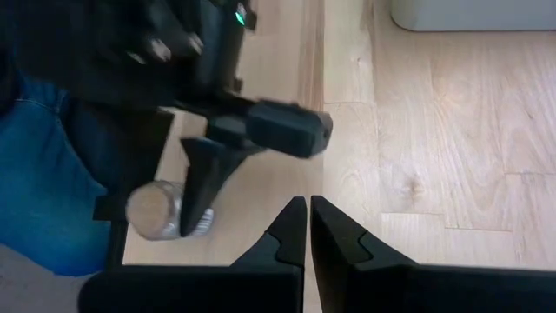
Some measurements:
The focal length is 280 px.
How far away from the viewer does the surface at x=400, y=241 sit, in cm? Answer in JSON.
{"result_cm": 21.9}

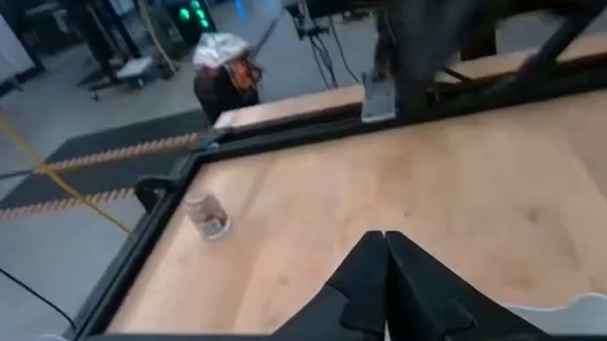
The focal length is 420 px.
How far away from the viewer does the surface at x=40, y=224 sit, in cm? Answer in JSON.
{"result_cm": 262.7}

